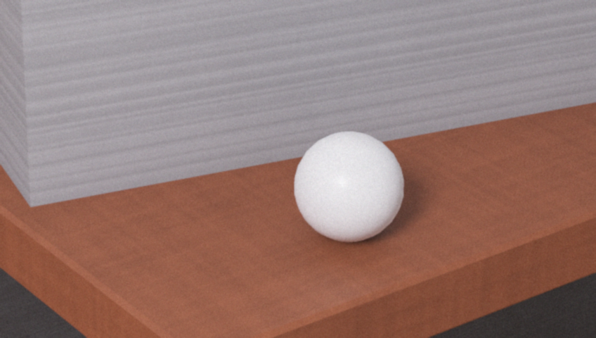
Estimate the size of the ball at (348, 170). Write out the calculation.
Real size: about 4.2 cm
Edges: (348, 132), (348, 241)
Size in the image = 241 - 132 = 109 px
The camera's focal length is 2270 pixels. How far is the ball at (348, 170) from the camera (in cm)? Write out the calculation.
Distance = focal length * real size / size in the image = 2270 * 4.2 / 109 = 87.5 cm
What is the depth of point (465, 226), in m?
0.91
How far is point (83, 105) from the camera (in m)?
0.91
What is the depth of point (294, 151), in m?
0.96
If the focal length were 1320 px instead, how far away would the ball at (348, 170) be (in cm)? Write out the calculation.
Distance = focal length * real size / size in the image = 1320 * 4.2 / 109 = 50.9 cm
